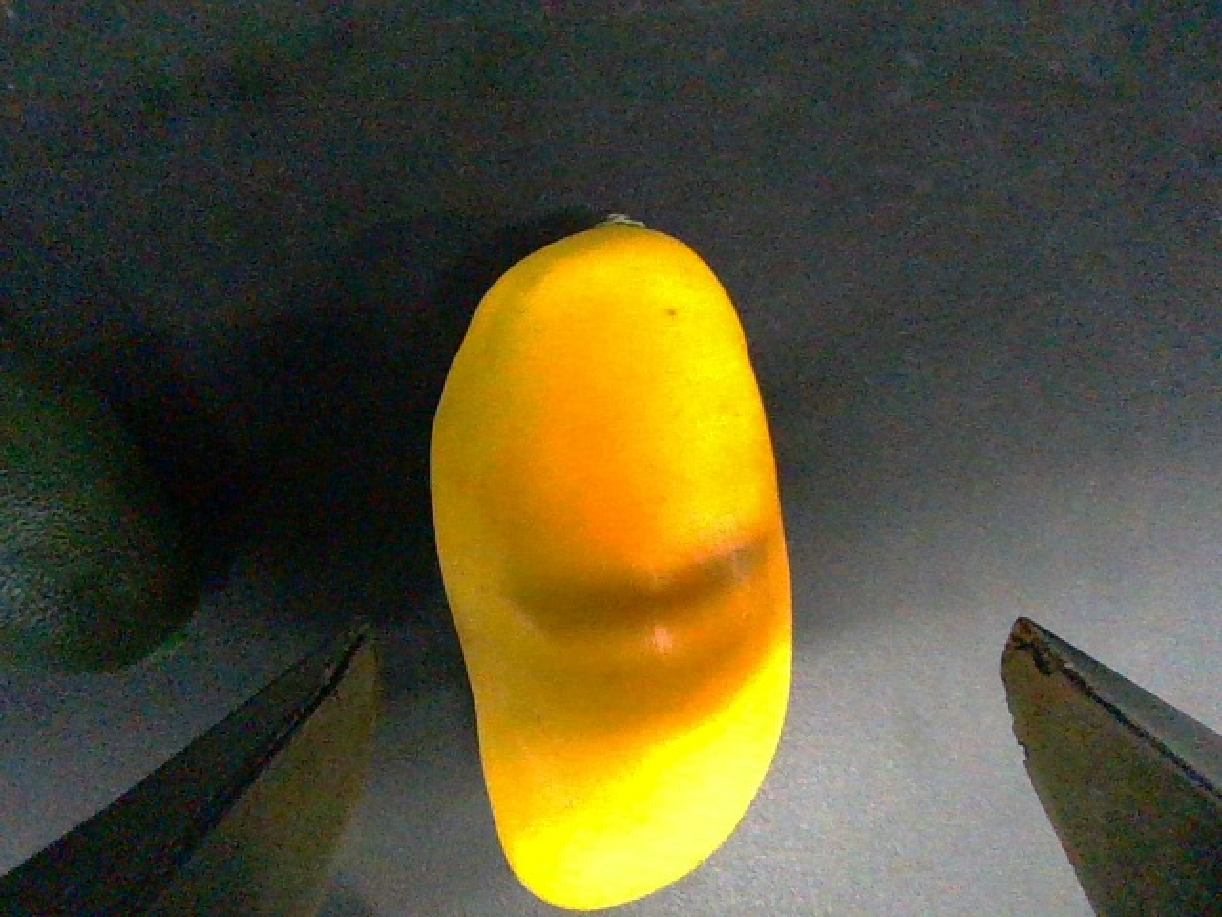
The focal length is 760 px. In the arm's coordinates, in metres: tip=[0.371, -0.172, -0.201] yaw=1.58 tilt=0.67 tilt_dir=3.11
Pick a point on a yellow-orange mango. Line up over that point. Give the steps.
Yellow-orange mango: at (611, 575)
Going straight down, the gripper lands at: (663, 632)
Error right in the image ≈ -0.007 m
Error up in the image ≈ 0.008 m
Image right, in the arm's axes = (cos(yaw), sin(yaw)) = (cos(1.58), sin(1.58)) = (-0.009, 1.000)
Image up, in the arm's axes = (-sin(yaw), cos(yaw)) = (-1.000, -0.009)
Move = error right · image right + error up · image up = -0.007 · (-0.009, 1.000) + 0.008 · (-1.000, -0.009) = (-0.008, -0.007) m
Goal = tip + move = (0.371, -0.172) + (-0.008, -0.007) = (0.363, -0.179) m
Length of the move = √((-0.008)² + (-0.007)²) = 0.011 m
Lined up already (within 0.02 m)? 0.011 < 0.02, so yes
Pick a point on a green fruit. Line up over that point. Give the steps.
Green fruit: at (67, 518)
Going straight down, the gripper lands at: (663, 632)
Error right in the image ≈ -0.094 m
Error up in the image ≈ 0.016 m
Image right, in the arm's axes = (cos(yaw), sin(yaw)) = (cos(1.58), sin(1.58)) = (-0.009, 1.000)
Image up, in the arm's axes = (-sin(yaw), cos(yaw)) = (-1.000, -0.009)
Move = error right · image right + error up · image up = -0.094 · (-0.009, 1.000) + 0.016 · (-1.000, -0.009) = (-0.015, -0.094) m
Goal = tip + move = (0.371, -0.172) + (-0.015, -0.094) = (0.356, -0.266) m
Length of the move = √((-0.015)² + (-0.094)²) = 0.095 m
Lined up already (within 0.02 m)? 0.095 ≥ 0.02, so no
